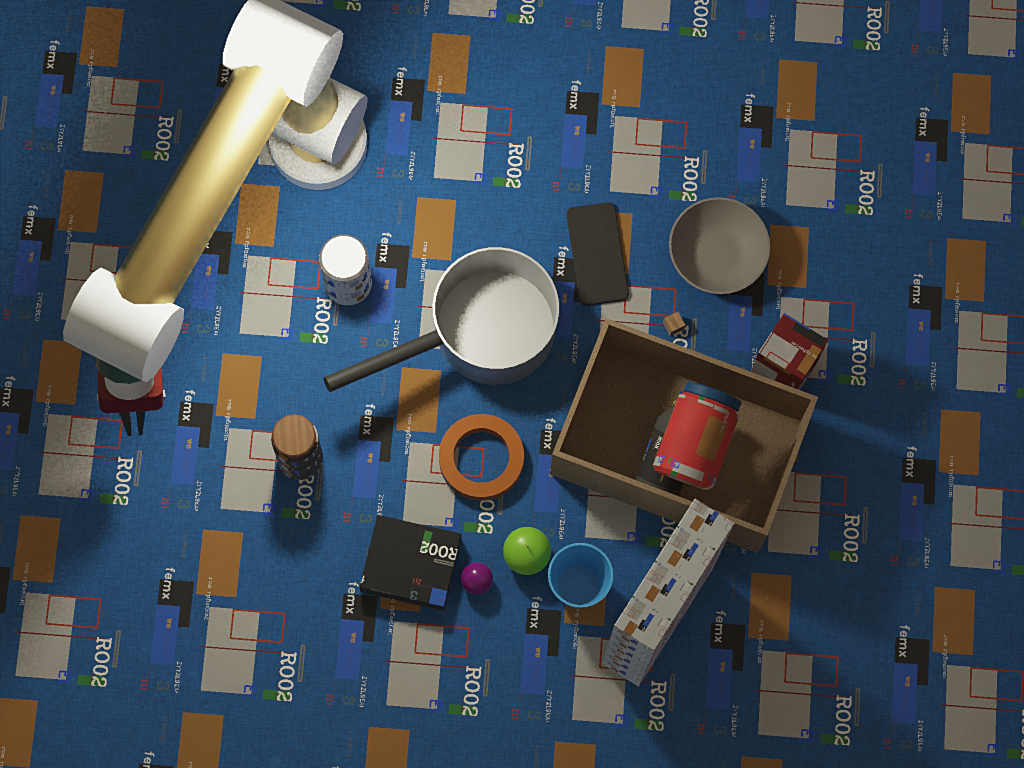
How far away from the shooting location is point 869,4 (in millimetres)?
3638

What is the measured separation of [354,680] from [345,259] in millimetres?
561

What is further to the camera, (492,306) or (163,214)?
(492,306)

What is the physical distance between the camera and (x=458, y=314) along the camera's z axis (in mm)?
3509

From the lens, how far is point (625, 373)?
3492 mm

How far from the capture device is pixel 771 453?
346.6cm

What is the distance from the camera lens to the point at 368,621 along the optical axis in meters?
3.404

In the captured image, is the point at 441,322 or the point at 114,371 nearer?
the point at 114,371

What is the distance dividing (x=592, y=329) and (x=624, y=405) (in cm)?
11.7

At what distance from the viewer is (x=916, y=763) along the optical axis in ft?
11.037

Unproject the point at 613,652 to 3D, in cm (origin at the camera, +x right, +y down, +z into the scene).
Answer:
(13.0, 34.4, 326.1)

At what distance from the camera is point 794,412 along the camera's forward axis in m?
3.449

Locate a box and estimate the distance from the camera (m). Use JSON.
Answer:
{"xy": [410, 562], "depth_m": 3.390}

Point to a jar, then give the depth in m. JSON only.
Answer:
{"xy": [697, 436], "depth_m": 3.297}

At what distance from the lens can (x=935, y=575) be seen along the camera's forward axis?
3.428 meters

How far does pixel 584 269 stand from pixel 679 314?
0.482 ft

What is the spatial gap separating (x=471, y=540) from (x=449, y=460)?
112 mm

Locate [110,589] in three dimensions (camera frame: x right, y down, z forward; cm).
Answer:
(-53.8, 27.5, 341.0)
